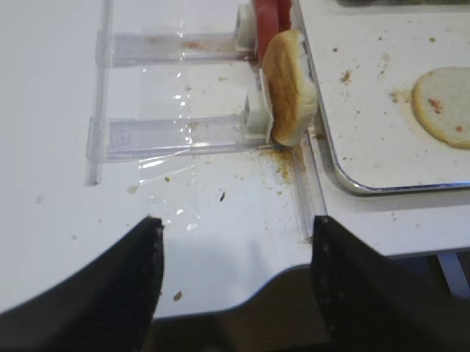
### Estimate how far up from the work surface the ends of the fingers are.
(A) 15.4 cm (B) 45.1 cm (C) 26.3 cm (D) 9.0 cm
A

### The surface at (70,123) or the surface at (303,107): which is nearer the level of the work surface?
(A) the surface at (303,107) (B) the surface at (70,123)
B

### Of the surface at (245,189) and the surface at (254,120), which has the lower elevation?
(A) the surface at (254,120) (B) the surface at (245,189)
B

